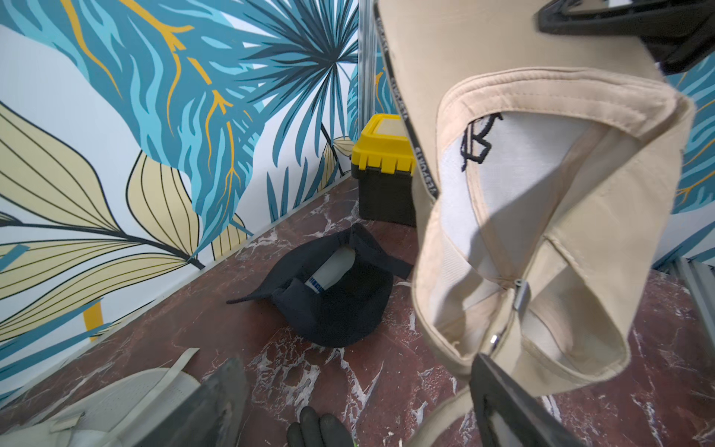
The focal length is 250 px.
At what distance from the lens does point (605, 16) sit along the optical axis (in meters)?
0.164

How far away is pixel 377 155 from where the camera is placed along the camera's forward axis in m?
0.462

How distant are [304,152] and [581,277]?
56.2cm

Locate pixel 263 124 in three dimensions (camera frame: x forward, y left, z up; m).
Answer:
(0.496, 0.186, 0.181)

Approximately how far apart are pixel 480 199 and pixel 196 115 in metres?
0.426

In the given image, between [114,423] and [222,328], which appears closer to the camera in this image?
[114,423]

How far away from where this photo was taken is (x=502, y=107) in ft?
0.591

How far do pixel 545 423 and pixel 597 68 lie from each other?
0.209 metres

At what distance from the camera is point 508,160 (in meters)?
0.201

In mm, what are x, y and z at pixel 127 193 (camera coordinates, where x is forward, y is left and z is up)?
(354, 325, 39)

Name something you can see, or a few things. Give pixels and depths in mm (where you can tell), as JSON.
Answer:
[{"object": "black cap", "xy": [337, 302], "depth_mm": 371}, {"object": "small metal buckle", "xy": [520, 296]}]

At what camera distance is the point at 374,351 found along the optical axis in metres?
0.347

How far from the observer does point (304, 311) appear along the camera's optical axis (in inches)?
10.53

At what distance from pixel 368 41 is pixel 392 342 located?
651mm

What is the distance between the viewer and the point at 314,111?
1.948ft

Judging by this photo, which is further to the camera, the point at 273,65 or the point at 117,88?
the point at 273,65

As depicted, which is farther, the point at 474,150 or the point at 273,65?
the point at 273,65

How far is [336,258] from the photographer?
419 millimetres
